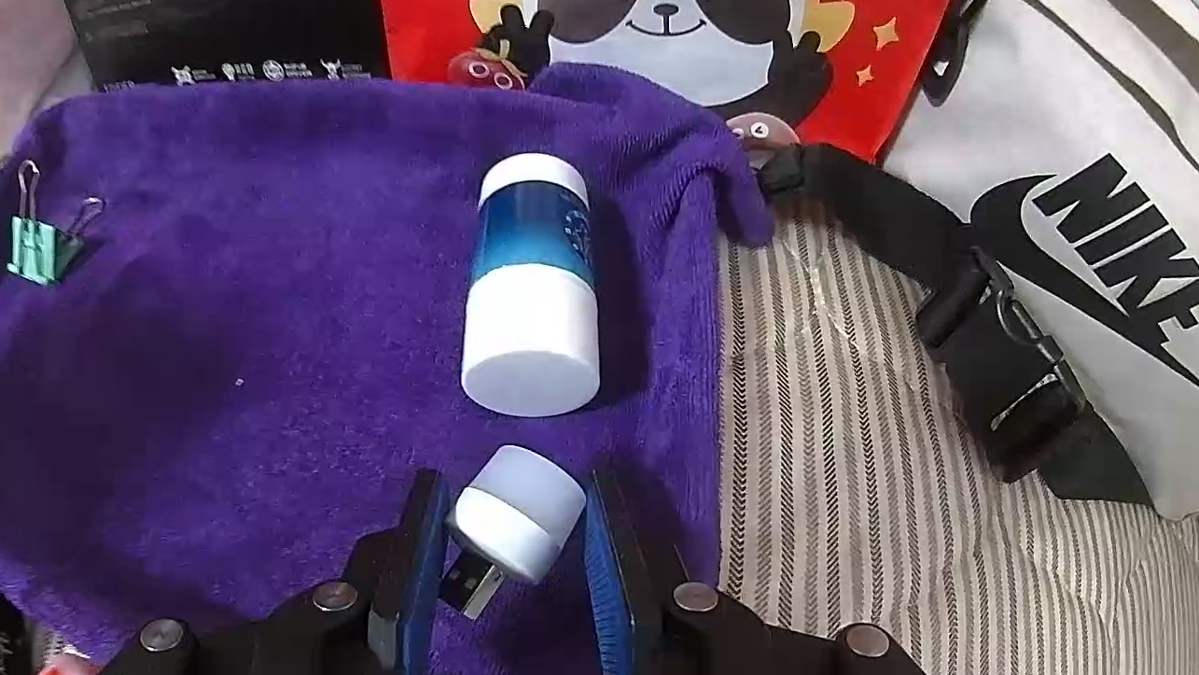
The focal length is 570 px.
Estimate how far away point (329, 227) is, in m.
0.201
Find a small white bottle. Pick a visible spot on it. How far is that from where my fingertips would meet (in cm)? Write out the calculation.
Where the fingertips would meet: at (520, 499), depth ~ 12.9 cm
Small white bottle: at (532, 299), depth ~ 14.1 cm
Forward = object depth - fingertip depth = 14.1 - 12.9 = 1.2 cm
Right of the fingertips ~ 0.3 cm
Down from the fingertips ~ -4.7 cm
Straight-line distance = sqrt(forward**2 + right**2 + down**2) = sqrt(1.2**2 + 0.3**2 + (-4.7)**2) = 4.9 cm
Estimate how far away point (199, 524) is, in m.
0.140
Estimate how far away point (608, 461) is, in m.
0.152
